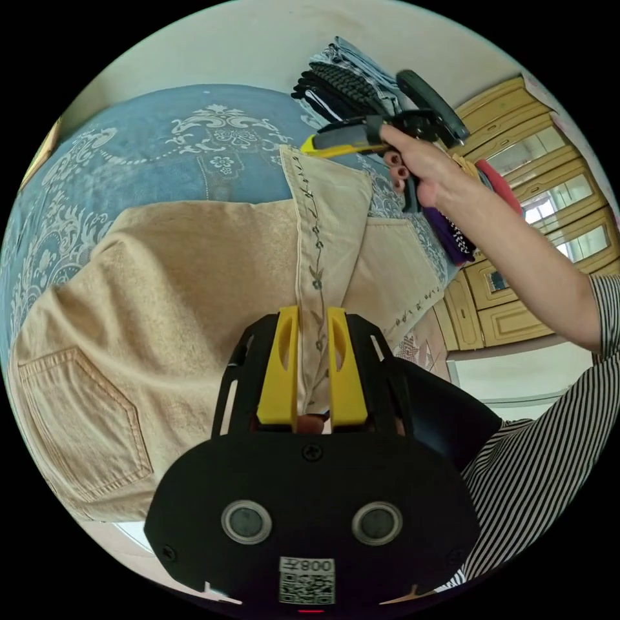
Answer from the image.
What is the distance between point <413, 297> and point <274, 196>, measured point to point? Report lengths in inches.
15.6
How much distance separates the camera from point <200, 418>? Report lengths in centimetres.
16.1
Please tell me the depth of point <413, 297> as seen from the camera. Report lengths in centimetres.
42.0
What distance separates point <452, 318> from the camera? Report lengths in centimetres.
177.5
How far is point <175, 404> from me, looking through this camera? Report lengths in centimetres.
15.1
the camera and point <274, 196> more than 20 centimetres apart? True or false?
True
